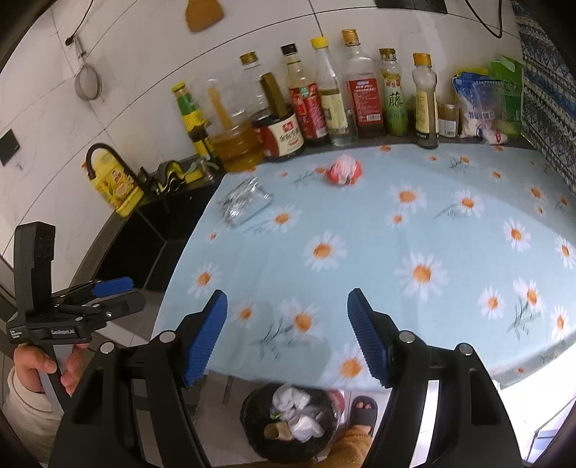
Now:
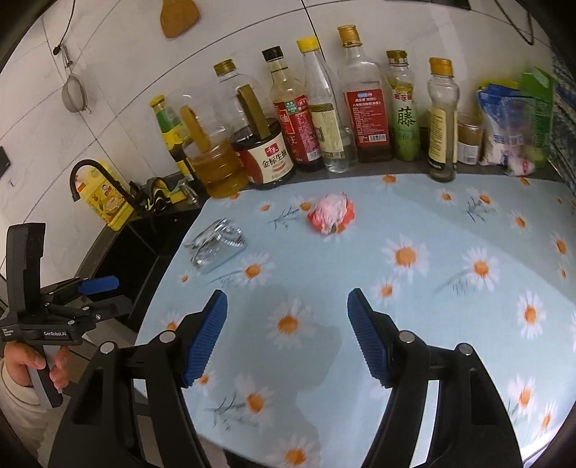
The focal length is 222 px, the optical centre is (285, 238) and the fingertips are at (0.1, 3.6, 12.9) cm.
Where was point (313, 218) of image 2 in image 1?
[331, 172]
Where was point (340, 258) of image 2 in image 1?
[356, 201]
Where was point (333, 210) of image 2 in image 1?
[347, 165]
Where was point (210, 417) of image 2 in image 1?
[255, 351]
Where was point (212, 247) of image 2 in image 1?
[245, 199]
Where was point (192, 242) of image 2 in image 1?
[223, 198]
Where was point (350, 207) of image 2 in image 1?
[358, 166]
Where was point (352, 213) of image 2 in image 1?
[360, 170]
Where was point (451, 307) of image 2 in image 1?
[449, 227]
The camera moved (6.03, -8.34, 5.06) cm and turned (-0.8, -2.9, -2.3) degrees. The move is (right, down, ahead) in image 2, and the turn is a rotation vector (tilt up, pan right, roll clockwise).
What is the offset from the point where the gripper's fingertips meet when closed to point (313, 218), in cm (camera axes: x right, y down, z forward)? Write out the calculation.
Match in image 1: (331, 172)
Lens distortion: too large to triangulate
Depth ≈ 29.0 cm
Right of the camera = (x − centre x) × depth ÷ focal length = (313 − 285) × 29.0 ÷ 222 = 3.7 cm
Down from the camera = (y − centre y) × depth ÷ focal length = (218 − 238) × 29.0 ÷ 222 = -2.6 cm
From the fingertips = (right, down, depth) − fingertips = (3.7, -2.6, 29.0) − (0.1, 3.6, 12.9) = (3.6, -6.2, 16.1) cm
Is that point where the fingertips would close? no
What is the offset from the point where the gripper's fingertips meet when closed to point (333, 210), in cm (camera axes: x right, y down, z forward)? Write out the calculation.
Match in image 1: (347, 165)
Lens distortion: too large to triangulate
Depth ≈ 28.1 cm
Right of the camera = (x − centre x) × depth ÷ focal length = (333 − 285) × 28.1 ÷ 222 = 6.1 cm
Down from the camera = (y − centre y) × depth ÷ focal length = (210 − 238) × 28.1 ÷ 222 = -3.5 cm
From the fingertips = (right, down, depth) − fingertips = (6.1, -3.5, 28.1) − (0.1, 3.6, 12.9) = (6.0, -7.1, 15.2) cm
Is that point where the fingertips would close? no
